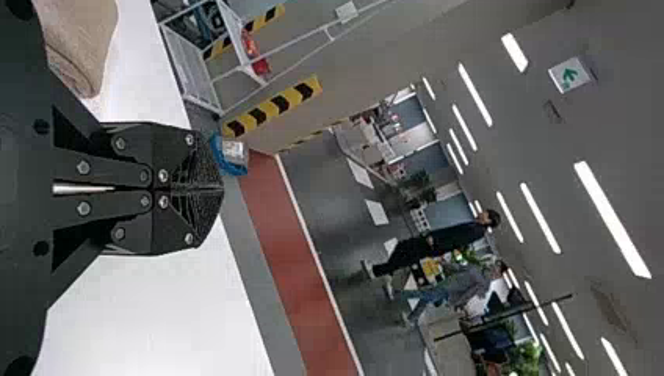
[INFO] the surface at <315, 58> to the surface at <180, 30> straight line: 108.0 cm.
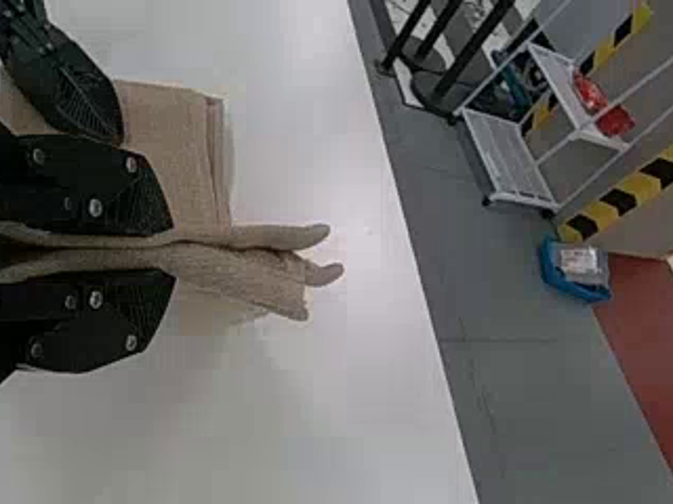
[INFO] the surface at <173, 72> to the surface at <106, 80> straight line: 12.4 cm.
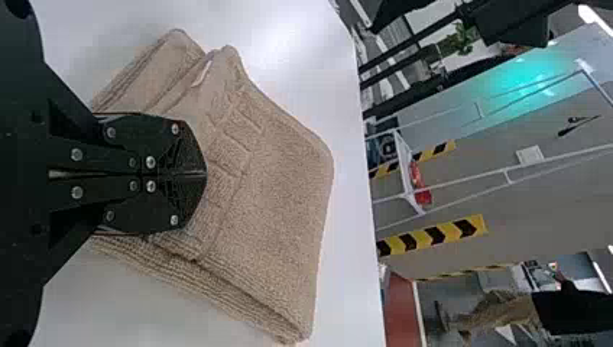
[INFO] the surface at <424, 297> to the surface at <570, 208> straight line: 164.4 cm.
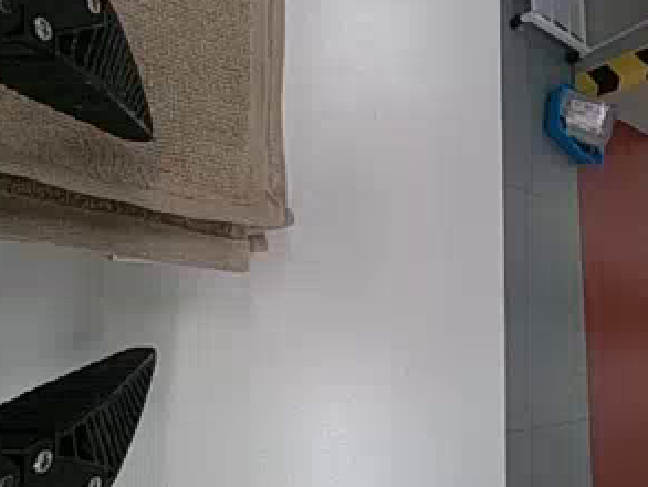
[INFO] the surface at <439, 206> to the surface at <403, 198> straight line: 3.0 cm.
